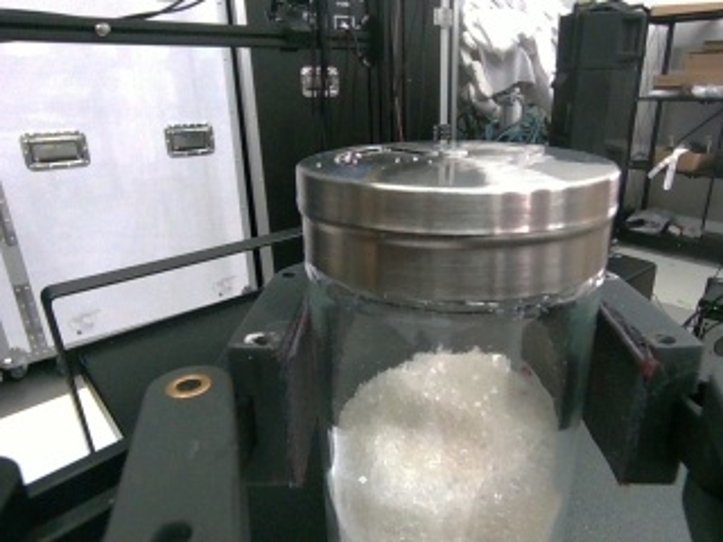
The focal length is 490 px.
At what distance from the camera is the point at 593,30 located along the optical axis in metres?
1.917

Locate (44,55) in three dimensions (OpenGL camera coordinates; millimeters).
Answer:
(-886, 605, -1427)

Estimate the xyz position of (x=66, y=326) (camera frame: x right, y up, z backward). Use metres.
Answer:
(-0.941, -0.177, -1.633)

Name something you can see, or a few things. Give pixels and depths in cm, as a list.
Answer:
- jar [448,373]: 5.7 cm

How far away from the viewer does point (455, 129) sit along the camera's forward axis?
2.353 meters

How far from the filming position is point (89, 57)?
58.59 inches

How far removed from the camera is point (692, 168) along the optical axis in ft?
7.701

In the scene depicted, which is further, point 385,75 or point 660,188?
point 660,188

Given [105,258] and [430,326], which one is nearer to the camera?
[430,326]

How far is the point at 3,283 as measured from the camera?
1.501m

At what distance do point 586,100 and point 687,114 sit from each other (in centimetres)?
96.9

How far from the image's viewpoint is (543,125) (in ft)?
7.344

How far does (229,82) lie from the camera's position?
1.737 meters

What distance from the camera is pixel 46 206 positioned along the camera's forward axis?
1.506 metres

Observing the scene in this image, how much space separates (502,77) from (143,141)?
1.700 m

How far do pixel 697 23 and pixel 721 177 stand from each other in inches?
32.87

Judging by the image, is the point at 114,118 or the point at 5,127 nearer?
the point at 5,127

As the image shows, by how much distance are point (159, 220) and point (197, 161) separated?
0.782 feet
